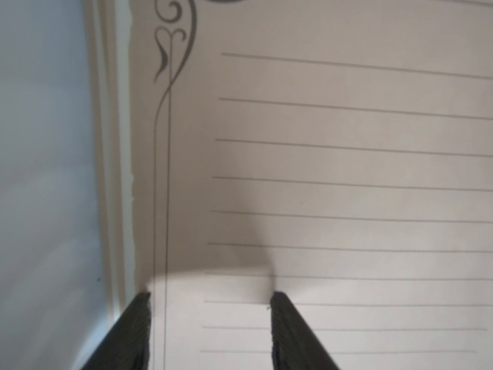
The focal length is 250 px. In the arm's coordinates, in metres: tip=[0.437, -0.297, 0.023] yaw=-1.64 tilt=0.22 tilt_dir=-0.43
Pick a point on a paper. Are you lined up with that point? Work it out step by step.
Paper: pixel (352, 76)
Where the gripper would land: (210, 299)
Offset right in the picture: about 0.044 m
Offset up in the picture: about 0.076 m
Picture right, in the arm's axes = (cos(yaw), sin(yaw)) = (cos(-1.64), sin(-1.64)) = (-0.069, -0.998)
Picture up, in the arm's axes = (-sin(yaw), cos(yaw)) = (0.998, -0.069)
Move = offset right * picture right + offset up * picture up = 0.044 * (-0.069, -0.998) + 0.076 * (0.998, -0.069) = (0.073, -0.049) m
New position = tip + move = (0.437, -0.297) + (0.073, -0.049) = (0.510, -0.346) m
Length of the move = sqrt(0.073^2 + (-0.049)^2) = 0.088 m
Lined up (within 0.02 m)? 0.088 >= 0.02, so no
